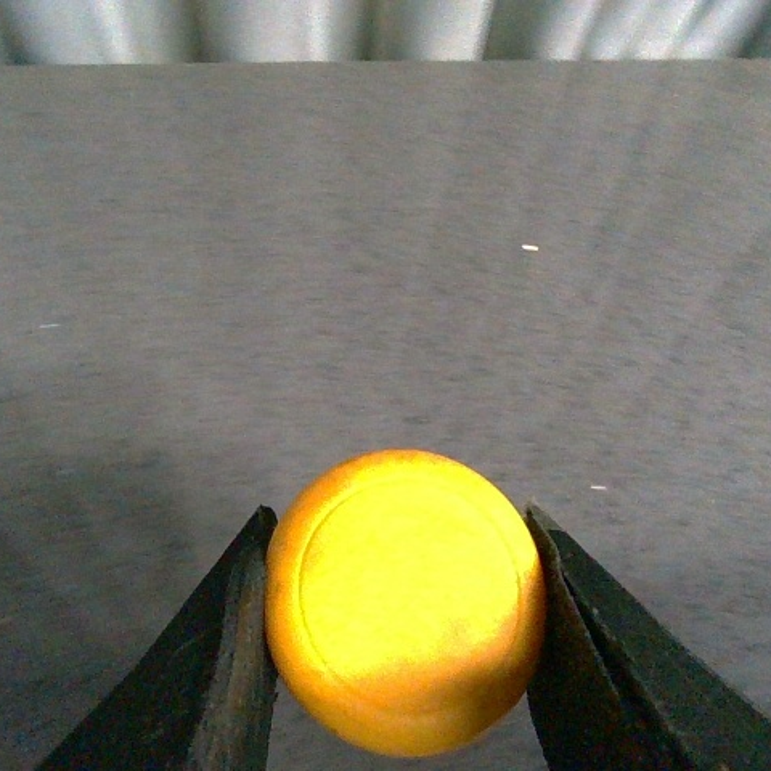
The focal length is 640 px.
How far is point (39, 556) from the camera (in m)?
0.243
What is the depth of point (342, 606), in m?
0.080
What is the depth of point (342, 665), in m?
0.078
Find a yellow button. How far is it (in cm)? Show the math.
Location: (407, 585)
Edges: (267, 603), (543, 603)
Size in pixels = 543 − 267 = 276 px
Physical size ≈ 3.5 cm
Distance = focal length × physical size / size in pixels = 640 × 3.5 / 276 = 8.1 cm
